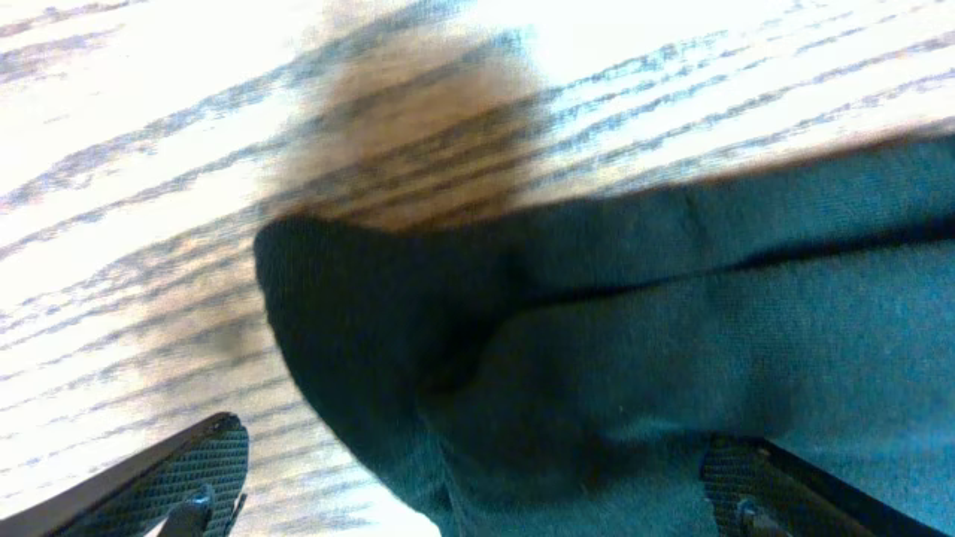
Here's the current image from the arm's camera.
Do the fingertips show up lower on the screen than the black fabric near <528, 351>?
Yes.

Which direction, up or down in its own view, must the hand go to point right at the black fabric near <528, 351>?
Looks like up.

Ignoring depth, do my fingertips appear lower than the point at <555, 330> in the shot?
Yes.

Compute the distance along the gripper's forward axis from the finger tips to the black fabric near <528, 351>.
1.0 centimetres along the approach axis.

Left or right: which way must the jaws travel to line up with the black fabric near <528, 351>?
Right, that's it.

